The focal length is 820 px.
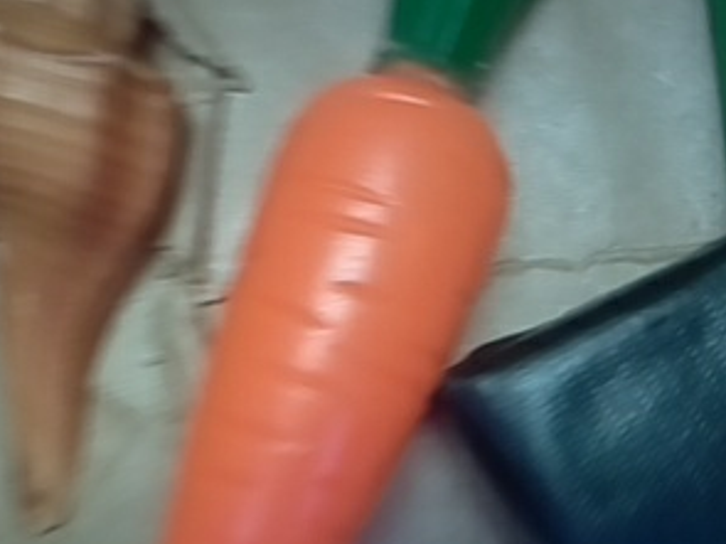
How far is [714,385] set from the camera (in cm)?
9.4

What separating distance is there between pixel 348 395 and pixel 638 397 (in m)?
0.033

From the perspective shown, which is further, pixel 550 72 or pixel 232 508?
pixel 550 72

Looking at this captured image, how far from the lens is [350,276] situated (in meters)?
0.093

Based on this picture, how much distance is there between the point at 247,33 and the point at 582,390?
0.069 metres

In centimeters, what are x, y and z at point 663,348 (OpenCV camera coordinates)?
(3.4, 0.9, 9.6)

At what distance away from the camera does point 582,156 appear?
4.63 inches

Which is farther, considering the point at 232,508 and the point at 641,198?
the point at 641,198

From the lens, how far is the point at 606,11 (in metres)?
0.121

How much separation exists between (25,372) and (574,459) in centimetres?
7.3

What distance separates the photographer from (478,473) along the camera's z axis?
0.365 feet

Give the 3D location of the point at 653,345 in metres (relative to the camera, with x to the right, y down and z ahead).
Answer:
(0.033, 0.008, 0.096)

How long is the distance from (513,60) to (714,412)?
0.055m

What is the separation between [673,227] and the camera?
11.6 cm

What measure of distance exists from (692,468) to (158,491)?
0.069 meters

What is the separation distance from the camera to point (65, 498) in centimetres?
11.1

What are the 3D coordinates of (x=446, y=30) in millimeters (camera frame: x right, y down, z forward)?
(10, -30, 107)

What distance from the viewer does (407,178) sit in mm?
95

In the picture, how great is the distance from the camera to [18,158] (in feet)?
0.316
